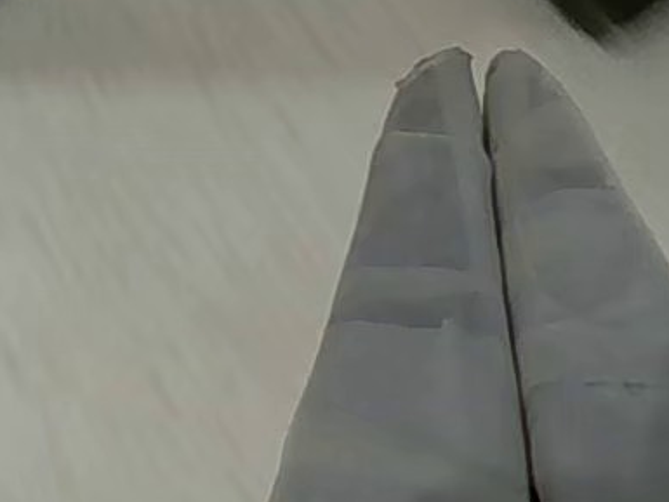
1. How far does the surface at [162, 289] lie from the point of view of this shot? A rough figure will do. Answer in a sentence.
It's 10 inches away.
2. Can you measure the surface at [19, 193] to the surface at [235, 131]? A rough figure will do. Tell me briefly.
About 2 inches.
3. How far into the scene is the surface at [58, 462], counting from the camera? A rough figure will do. Tell me briefly.
10 inches from the camera.
4. What is the distance between the camera and the surface at [329, 181]? A rough figure will do. Tell me briefly.
Somewhere near 11 inches.
5. How far back from the lens is the surface at [68, 473]? A rough figure will do. Answer in a sentence.
I'd estimate 10 inches.
